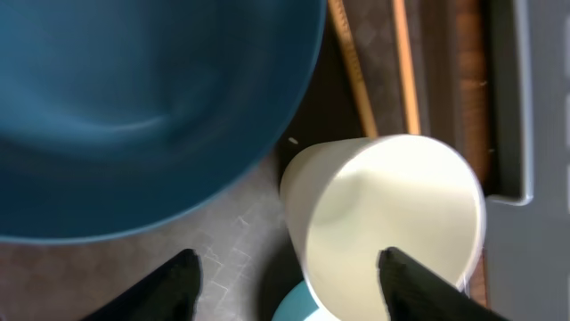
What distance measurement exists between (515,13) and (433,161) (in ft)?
0.428

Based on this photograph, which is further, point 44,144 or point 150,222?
point 44,144

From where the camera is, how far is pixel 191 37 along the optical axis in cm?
15.6

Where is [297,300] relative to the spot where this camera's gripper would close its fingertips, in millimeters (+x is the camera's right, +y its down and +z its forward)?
(7, 54, 85)

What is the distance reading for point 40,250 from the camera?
15.4 centimetres

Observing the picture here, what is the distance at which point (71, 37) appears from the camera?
143 millimetres

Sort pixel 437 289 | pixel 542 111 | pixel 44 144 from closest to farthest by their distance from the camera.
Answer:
pixel 437 289 → pixel 44 144 → pixel 542 111

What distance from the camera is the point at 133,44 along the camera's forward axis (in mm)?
150

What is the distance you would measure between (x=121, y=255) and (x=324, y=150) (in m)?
0.131

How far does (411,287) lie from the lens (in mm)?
73

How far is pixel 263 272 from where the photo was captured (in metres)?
0.186

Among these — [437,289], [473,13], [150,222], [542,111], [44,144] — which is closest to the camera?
[437,289]

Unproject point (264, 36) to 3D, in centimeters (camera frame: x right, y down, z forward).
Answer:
(-1.2, -6.4, 14.8)

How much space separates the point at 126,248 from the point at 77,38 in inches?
4.49

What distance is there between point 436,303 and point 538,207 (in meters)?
0.174

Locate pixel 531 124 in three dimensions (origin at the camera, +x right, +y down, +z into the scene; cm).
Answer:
(14.8, -2.2, 17.4)

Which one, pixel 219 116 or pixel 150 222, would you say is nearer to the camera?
pixel 150 222

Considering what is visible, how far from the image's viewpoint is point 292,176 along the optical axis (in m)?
0.147

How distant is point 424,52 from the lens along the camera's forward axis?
7.37 inches

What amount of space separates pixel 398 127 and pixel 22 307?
243mm

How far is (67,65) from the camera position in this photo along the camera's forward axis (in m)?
0.145

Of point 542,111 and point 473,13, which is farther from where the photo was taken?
point 473,13

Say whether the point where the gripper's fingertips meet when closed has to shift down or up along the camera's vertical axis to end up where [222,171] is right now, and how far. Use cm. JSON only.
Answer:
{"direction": "up", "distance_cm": 2.9}

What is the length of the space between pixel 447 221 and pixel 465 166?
0.027m

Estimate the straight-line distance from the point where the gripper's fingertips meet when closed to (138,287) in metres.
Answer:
0.044

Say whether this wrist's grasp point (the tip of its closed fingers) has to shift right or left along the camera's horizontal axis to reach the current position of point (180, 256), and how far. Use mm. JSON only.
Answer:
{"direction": "left", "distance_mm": 31}

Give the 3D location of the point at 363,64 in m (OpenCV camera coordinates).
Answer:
(0.047, -0.060, 0.180)
